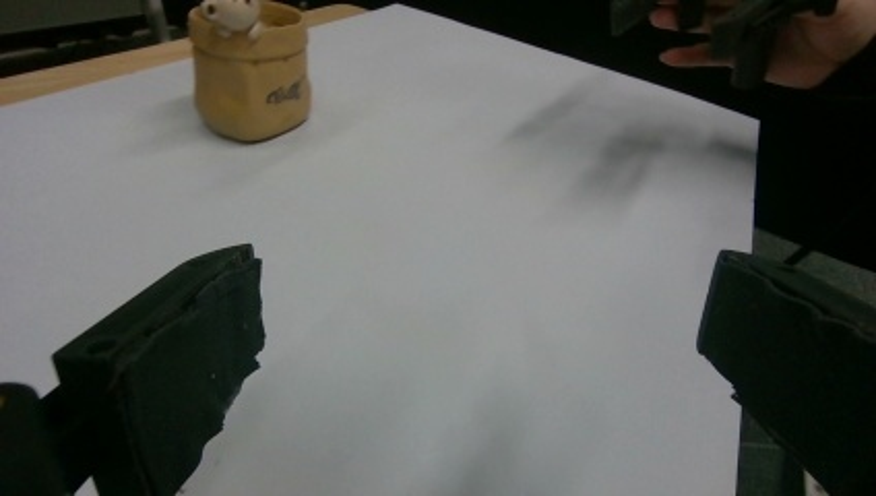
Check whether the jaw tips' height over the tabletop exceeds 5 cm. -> yes
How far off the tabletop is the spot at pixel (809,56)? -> 10.3 cm
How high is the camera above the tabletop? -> 18.1 cm
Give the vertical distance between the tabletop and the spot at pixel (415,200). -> 0.0 cm
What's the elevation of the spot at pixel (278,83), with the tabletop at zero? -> 4.1 cm
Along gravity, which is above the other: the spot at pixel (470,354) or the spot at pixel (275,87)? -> the spot at pixel (275,87)
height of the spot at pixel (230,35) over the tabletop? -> 7.5 cm
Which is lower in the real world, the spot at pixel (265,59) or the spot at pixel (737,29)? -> the spot at pixel (265,59)
